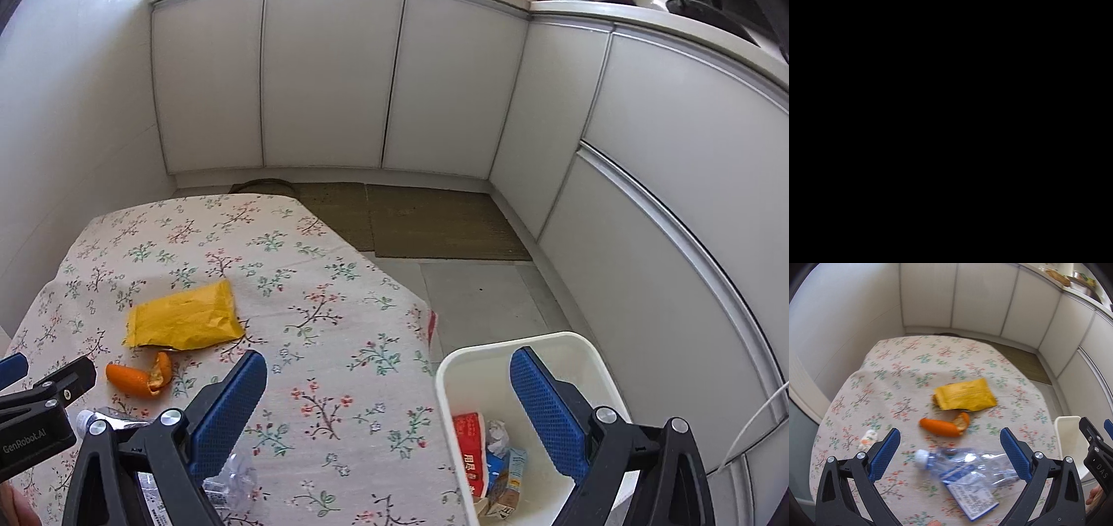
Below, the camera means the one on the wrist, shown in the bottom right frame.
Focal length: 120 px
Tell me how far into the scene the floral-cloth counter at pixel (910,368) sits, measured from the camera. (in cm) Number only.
30.1
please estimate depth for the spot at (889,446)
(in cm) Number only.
8.2
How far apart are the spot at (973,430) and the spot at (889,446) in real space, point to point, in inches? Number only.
7.2
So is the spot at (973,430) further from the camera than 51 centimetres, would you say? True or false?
False.
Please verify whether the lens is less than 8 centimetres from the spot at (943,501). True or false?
False.
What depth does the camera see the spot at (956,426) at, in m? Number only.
0.235
